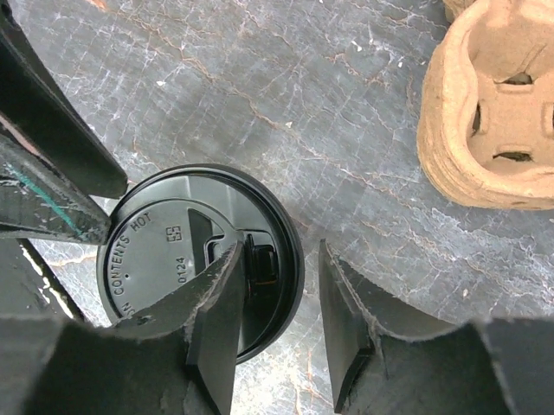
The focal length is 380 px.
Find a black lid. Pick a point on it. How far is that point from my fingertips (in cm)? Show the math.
Where the fingertips would meet: pixel (281, 251), depth: about 15.0 cm
Black lid: pixel (202, 207), depth: about 15.1 cm
Ahead = object depth - fingertip depth = 15.1 - 15.0 = 0.1 cm
Right of the fingertips: about -3.2 cm
Down from the fingertips: about -1.7 cm
Straight-line distance = sqrt(ahead^2 + right^2 + down^2) = sqrt(0.1^2 + (-3.2)^2 + (-1.7)^2) = 3.6 cm
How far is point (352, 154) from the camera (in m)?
0.266
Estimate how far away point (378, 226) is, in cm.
26.1
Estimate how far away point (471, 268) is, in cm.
25.2
